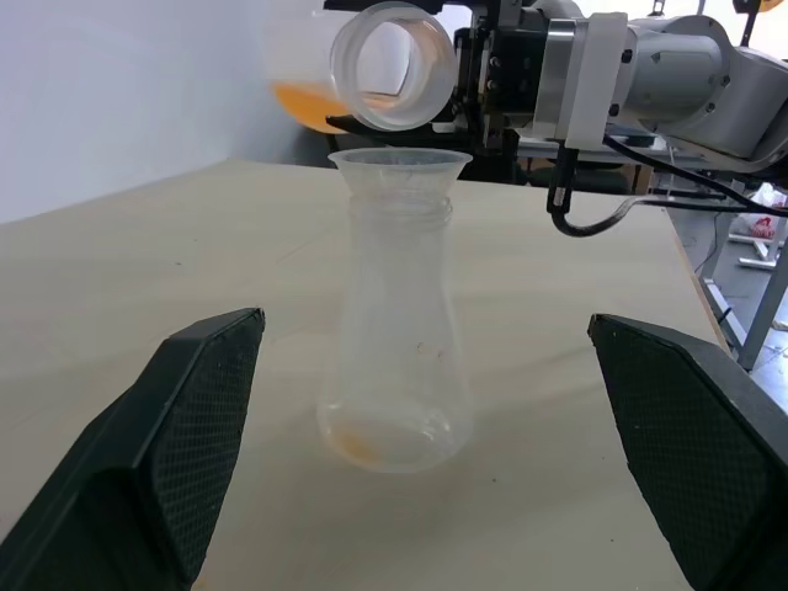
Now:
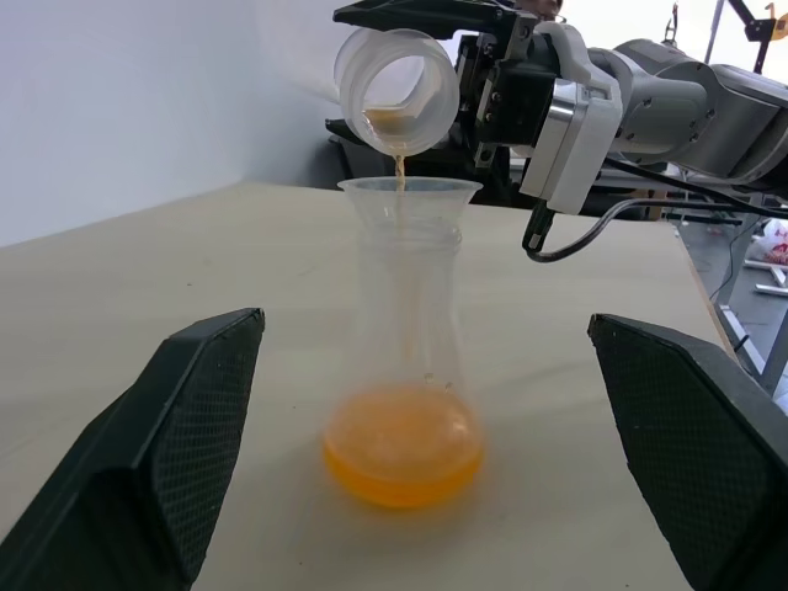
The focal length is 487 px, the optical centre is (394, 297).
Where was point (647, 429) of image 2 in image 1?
on the gripper
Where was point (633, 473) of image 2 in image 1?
on the gripper
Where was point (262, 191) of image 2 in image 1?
[248, 170]
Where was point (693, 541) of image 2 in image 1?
on the gripper
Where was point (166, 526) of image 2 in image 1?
on the gripper
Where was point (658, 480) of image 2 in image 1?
on the gripper
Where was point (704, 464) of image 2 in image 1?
on the gripper
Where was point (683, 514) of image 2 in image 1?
on the gripper
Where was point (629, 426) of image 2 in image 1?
on the gripper
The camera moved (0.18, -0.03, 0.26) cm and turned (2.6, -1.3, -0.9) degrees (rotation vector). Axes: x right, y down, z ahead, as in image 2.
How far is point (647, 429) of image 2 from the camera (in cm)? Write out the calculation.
Match in image 1: it moves with the camera, so can't triangulate
Depth ≈ 8.0 cm
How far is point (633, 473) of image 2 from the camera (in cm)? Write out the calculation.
Match in image 1: it moves with the camera, so can't triangulate
Depth ≈ 8.4 cm
